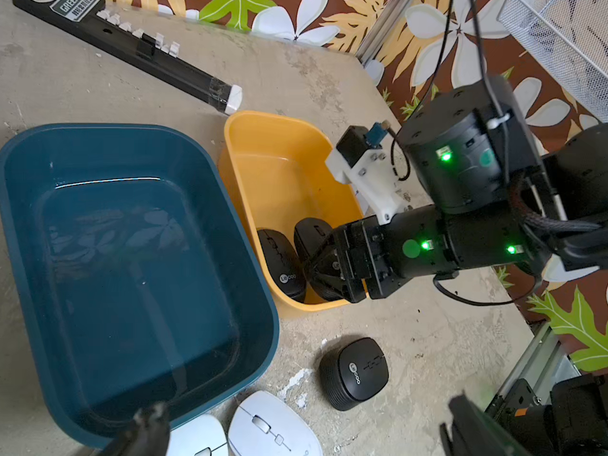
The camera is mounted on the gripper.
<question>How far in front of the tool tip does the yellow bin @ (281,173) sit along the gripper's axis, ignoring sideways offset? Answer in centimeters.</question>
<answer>It's 39.2 cm.</answer>
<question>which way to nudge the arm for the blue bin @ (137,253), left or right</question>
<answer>For the blue bin @ (137,253), it's left.</answer>
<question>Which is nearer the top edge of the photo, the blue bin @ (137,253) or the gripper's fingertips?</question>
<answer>The blue bin @ (137,253) is nearer the top of the photo than the gripper's fingertips.</answer>
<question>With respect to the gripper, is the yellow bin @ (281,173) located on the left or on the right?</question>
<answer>For the yellow bin @ (281,173), it's left.</answer>
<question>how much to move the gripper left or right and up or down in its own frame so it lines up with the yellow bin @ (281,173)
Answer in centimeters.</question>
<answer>It's 4.8 cm to the left and 4.6 cm down.</answer>
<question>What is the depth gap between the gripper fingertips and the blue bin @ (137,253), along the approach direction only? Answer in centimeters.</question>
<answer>About 20.9 cm along the axis.</answer>
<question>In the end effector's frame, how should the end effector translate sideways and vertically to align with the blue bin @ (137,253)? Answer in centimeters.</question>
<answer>The sideways and vertical offset from the gripper's axis to the blue bin @ (137,253) is 17.2 cm to the left and 6.6 cm down.</answer>
